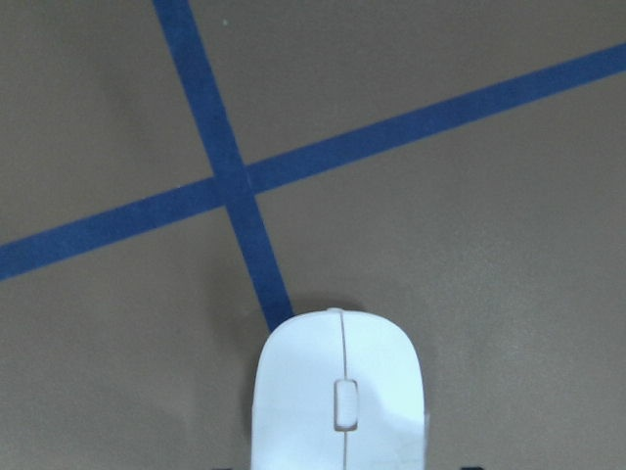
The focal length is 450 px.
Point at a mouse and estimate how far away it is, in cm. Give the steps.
Location: (337, 401)
Edge pixels: (254, 388), (423, 388)
Span in pixels = 423 − 254 = 169 px
Physical span ≈ 5.2 cm
Depth = focal length × physical span / span in pixels = 450 × 5.2 / 169 = 13.8 cm
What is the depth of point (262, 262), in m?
0.156
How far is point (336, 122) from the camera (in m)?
0.155
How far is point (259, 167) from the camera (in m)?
0.152
